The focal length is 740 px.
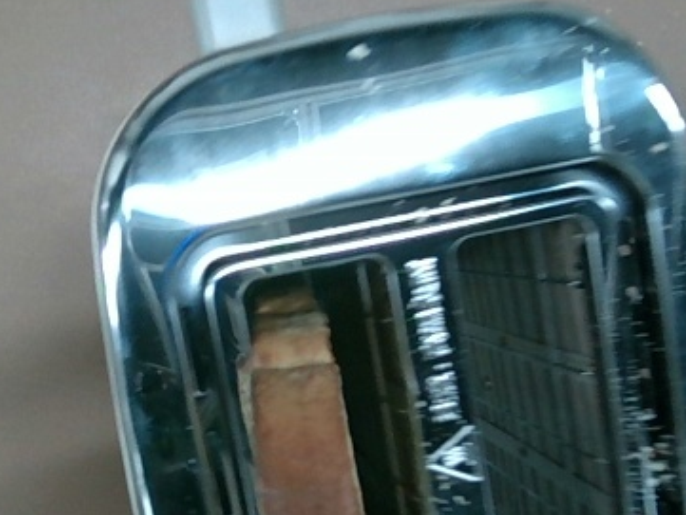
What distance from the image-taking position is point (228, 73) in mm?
167

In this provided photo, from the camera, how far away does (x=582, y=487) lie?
0.657 ft

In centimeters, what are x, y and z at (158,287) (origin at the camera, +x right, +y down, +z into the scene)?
(-4.2, 0.7, 16.3)

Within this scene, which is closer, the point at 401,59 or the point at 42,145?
the point at 401,59

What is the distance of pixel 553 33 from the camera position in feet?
0.601

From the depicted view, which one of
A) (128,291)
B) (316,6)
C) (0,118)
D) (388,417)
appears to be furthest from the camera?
(316,6)

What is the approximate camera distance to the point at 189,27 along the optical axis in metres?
0.339

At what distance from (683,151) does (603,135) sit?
0.022 meters

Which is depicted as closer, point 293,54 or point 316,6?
point 293,54

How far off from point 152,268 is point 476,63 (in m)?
0.089

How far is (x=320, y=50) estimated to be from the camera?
0.170 m

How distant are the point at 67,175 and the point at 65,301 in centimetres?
5.8

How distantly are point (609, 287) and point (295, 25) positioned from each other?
0.217 meters

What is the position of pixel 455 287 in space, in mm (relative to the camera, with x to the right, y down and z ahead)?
(26, 7, 181)

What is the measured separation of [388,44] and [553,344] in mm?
87

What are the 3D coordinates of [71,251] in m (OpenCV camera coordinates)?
(-0.126, -0.003, 0.329)

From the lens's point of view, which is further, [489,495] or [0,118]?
[0,118]

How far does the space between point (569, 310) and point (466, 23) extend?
7.5 centimetres

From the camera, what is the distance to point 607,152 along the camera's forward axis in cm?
18.7

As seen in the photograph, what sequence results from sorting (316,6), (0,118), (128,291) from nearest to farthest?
(128,291)
(0,118)
(316,6)

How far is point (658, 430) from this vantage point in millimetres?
194

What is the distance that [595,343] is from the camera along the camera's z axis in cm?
19.3

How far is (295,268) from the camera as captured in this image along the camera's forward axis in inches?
6.75
